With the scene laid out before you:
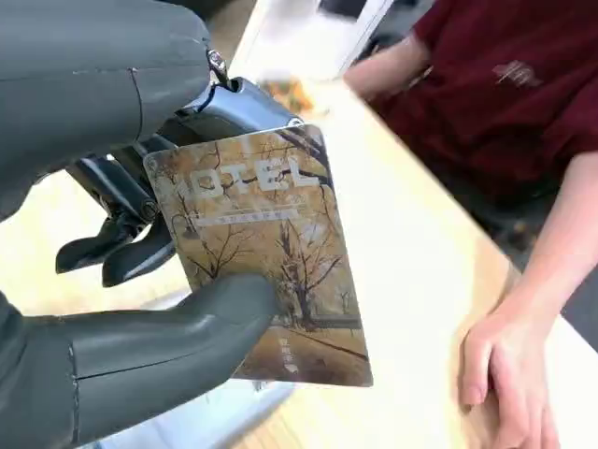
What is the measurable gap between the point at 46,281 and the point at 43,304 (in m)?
0.014

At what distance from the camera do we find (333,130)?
0.505m

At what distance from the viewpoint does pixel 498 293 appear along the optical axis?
1.597 ft

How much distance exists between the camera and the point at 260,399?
0.228m

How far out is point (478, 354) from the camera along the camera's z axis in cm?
34.9

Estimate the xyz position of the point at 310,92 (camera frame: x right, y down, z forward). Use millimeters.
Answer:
(14, -176, 534)

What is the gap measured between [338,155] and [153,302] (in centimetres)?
29.9

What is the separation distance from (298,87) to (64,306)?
396mm

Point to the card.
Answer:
(264, 248)

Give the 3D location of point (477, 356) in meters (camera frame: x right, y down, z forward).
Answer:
(0.151, 0.112, 0.347)

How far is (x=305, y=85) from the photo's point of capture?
21.13 inches

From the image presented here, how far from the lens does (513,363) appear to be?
343 millimetres

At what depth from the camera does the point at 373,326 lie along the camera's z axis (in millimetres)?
337

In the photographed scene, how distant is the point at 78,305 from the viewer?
8.91 inches
